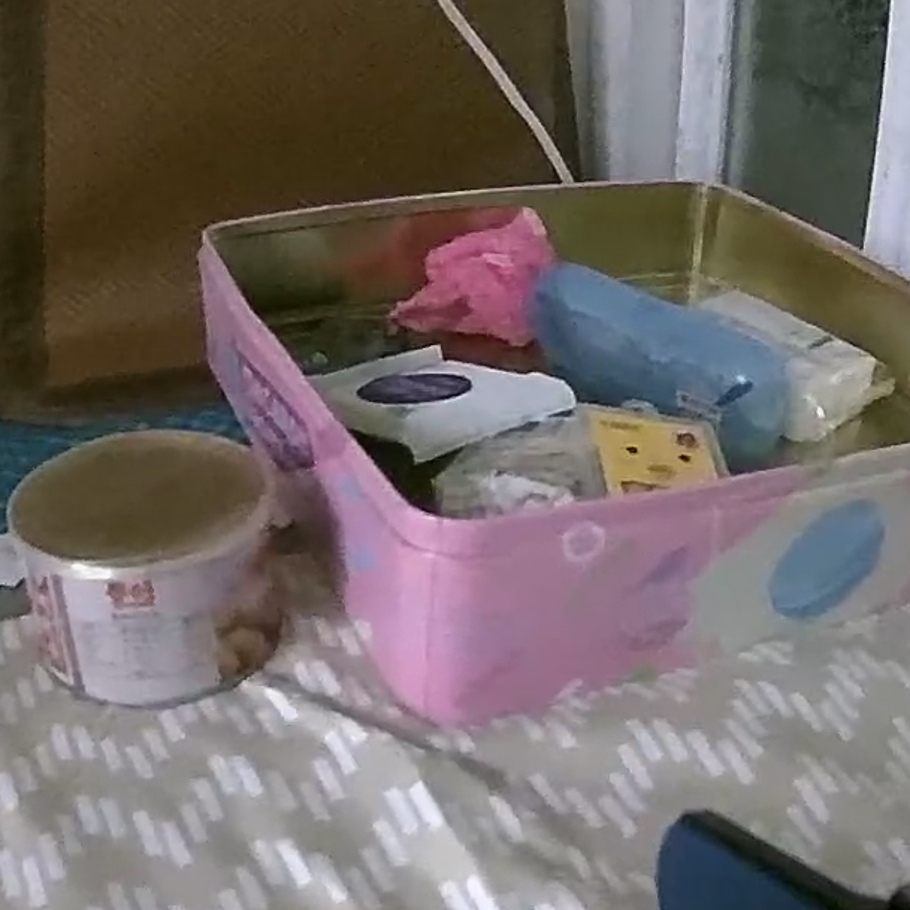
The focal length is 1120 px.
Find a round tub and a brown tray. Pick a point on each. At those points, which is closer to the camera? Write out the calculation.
Round tub: at (150, 570), depth ≈ 31.5 cm
Brown tray: at (269, 136), depth ≈ 58.8 cm
Depths: 31.5 < 58.8
Closer: round tub
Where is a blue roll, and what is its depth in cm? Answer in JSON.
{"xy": [658, 353], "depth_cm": 45.0}
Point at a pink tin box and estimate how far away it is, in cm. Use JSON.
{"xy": [717, 570], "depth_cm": 32.4}
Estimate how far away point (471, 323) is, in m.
0.541
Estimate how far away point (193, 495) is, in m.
0.342
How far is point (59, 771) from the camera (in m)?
0.316
